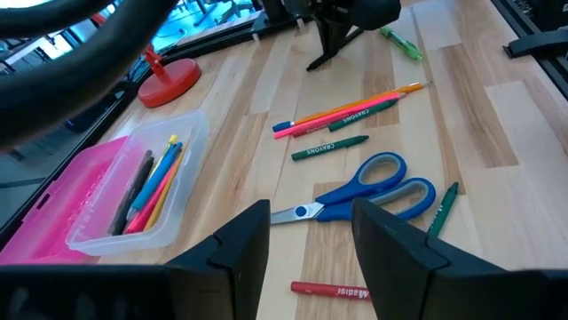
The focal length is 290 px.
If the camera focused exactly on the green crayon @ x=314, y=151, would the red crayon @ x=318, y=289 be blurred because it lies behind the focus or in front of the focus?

in front of the focus

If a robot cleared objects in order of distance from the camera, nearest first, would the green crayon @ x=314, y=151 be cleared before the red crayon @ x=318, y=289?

no

